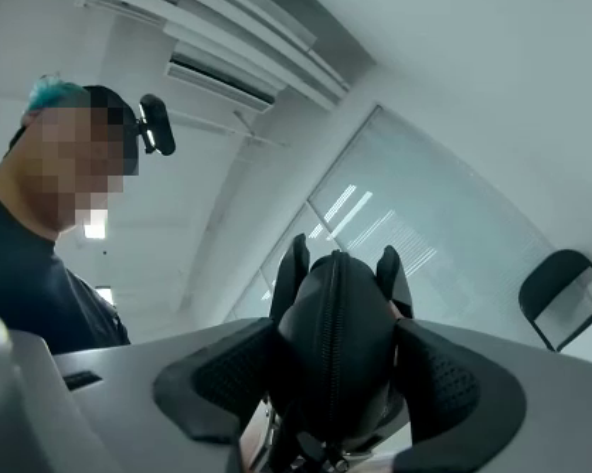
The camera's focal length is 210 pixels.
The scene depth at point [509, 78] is forty-one centimetres.
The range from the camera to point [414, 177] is one hundred thirty-one centimetres.
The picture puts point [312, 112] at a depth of two hundred two centimetres.
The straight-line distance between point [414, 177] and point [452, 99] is fifty-nine centimetres.
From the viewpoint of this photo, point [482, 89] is sixty-two centimetres away.
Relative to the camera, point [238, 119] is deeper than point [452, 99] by one hundred seventeen centimetres.
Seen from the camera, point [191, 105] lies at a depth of one hundred eighty-eight centimetres.
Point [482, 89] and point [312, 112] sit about one hundred sixty-nine centimetres from each other.
